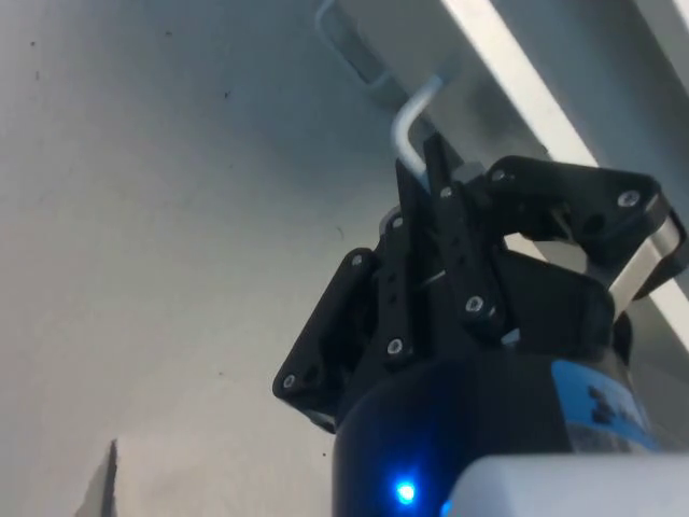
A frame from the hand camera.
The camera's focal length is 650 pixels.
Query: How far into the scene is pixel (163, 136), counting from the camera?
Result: Maybe 19.4 inches.
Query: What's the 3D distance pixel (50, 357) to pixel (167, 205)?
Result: I'd say 6.0 inches.
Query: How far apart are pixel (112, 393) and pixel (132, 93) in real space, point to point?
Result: It's about 9.6 inches.
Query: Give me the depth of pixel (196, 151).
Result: About 19.8 inches from the camera.
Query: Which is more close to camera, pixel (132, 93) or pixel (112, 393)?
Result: Pixel (132, 93).
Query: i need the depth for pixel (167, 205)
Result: Around 20.1 inches.
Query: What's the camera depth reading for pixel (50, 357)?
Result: Estimated at 20.5 inches.
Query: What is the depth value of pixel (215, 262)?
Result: Estimated at 21.2 inches.
